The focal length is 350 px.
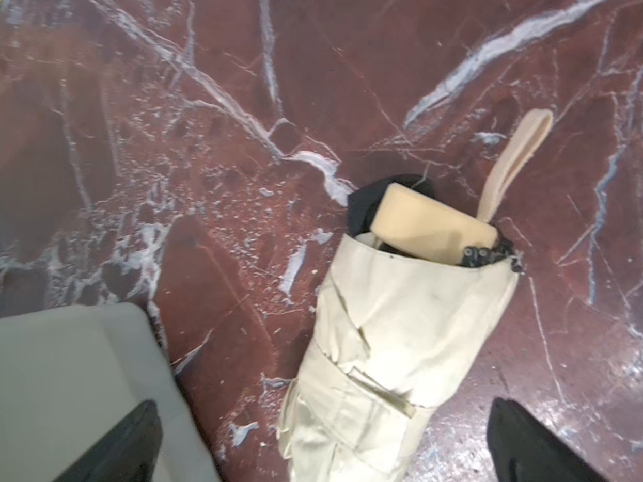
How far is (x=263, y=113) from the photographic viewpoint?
0.224 m

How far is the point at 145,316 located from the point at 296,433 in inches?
5.87

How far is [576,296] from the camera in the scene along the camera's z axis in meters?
0.175

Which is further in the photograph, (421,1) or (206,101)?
(206,101)

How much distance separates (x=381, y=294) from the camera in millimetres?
153

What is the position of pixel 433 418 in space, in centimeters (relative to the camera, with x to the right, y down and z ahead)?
(6.4, 9.4, 20.3)

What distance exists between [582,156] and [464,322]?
0.102 metres

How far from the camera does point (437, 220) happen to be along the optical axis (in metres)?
0.150

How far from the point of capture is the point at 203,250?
0.806 ft

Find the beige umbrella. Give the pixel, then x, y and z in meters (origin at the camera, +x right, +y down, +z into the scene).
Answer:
(387, 359), at (0.029, 0.048, 0.154)

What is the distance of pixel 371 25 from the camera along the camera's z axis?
0.648ft

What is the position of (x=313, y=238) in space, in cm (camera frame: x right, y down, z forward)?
(-0.5, -0.2, 21.8)

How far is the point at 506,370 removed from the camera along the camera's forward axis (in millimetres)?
188

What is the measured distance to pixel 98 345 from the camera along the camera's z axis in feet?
0.698

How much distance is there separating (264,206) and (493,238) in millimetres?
138

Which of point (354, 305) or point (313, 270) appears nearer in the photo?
point (354, 305)

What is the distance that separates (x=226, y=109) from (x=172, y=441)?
202mm
